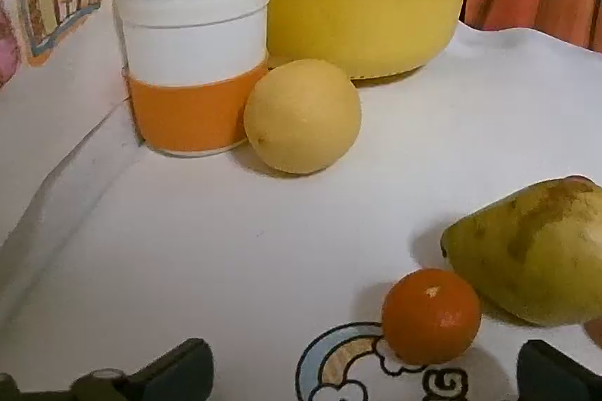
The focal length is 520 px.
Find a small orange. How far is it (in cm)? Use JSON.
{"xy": [431, 313], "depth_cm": 15.9}
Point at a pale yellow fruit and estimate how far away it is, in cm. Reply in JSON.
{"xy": [303, 108], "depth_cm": 23.4}
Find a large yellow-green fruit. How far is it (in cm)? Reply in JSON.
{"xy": [556, 253], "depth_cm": 15.4}
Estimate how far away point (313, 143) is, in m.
0.24
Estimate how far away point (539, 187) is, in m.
0.17
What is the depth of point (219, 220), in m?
0.23
